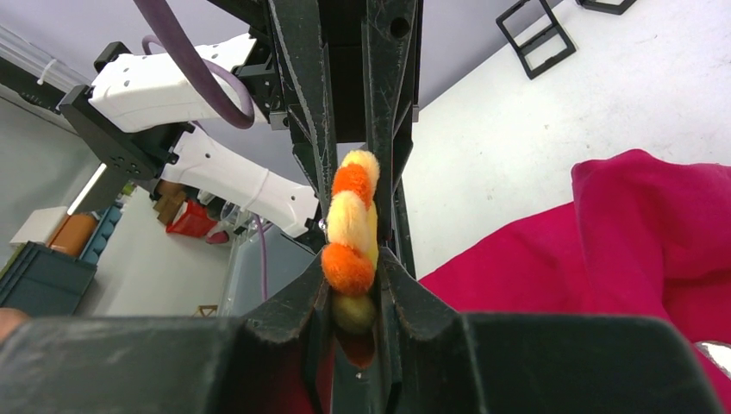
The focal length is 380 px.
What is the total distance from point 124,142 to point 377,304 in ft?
1.31

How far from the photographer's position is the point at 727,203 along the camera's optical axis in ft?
0.86

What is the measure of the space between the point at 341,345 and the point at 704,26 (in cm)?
54.1

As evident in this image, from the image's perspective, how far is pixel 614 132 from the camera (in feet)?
1.40

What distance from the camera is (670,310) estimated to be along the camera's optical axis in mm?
304

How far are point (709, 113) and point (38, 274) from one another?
2512 mm

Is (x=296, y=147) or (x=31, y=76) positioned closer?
(x=296, y=147)

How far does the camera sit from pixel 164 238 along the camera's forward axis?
2559mm

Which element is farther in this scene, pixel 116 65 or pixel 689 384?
pixel 116 65

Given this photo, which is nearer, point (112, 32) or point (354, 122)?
point (354, 122)

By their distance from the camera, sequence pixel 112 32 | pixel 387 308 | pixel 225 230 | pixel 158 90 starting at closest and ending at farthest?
pixel 387 308 → pixel 158 90 → pixel 112 32 → pixel 225 230

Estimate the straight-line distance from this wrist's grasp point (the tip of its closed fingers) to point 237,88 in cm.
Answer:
20.7

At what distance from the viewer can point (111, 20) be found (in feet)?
1.98

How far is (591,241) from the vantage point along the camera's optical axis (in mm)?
272

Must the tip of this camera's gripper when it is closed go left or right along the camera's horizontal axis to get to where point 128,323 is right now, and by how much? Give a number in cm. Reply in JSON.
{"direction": "left", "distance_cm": 1.8}

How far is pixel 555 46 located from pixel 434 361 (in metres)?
0.64

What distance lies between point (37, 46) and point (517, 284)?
842 mm

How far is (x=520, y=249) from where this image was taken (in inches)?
17.17

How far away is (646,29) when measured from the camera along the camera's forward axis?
458mm

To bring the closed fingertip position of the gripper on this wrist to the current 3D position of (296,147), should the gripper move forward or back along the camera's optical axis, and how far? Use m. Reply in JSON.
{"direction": "forward", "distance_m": 0.043}

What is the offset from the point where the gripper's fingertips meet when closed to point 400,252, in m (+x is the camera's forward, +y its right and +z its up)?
(0.430, 0.061, -0.053)

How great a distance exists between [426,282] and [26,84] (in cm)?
77.5

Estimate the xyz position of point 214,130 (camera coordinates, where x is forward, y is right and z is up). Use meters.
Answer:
(0.780, -0.311, 0.158)

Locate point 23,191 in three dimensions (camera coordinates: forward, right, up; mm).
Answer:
(2270, -2084, 94)

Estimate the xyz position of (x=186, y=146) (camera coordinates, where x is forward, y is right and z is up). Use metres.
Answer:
(0.444, -0.210, 0.072)

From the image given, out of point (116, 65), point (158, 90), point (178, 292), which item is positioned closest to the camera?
point (158, 90)

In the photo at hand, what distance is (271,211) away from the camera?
0.51 metres
